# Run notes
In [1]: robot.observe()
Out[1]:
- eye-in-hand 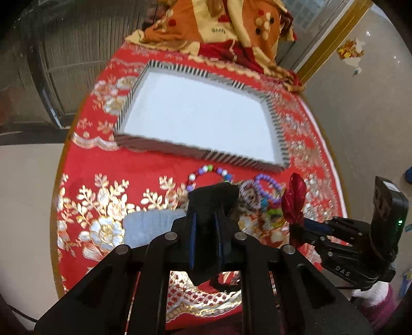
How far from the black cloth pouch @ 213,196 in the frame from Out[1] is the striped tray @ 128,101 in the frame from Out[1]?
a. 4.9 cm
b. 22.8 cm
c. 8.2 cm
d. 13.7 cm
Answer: b. 22.8 cm
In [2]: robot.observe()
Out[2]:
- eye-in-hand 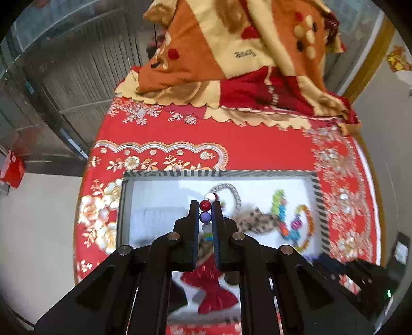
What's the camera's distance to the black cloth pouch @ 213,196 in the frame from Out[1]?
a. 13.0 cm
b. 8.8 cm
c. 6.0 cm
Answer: a. 13.0 cm
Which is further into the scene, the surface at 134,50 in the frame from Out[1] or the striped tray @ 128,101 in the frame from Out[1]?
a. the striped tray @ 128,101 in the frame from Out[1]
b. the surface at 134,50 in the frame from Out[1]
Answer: b. the surface at 134,50 in the frame from Out[1]
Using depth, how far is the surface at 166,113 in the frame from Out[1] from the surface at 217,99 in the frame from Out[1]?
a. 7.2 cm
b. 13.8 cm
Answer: b. 13.8 cm
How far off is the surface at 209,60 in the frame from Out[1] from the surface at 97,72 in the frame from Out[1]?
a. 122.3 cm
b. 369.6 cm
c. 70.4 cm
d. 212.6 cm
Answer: c. 70.4 cm
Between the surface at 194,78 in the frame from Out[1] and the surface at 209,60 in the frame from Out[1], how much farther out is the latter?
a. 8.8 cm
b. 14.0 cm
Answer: a. 8.8 cm
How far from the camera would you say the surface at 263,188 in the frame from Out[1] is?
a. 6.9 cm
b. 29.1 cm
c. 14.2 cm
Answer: b. 29.1 cm
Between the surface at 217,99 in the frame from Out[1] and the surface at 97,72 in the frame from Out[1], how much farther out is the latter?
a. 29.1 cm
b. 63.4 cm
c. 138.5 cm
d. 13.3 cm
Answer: a. 29.1 cm
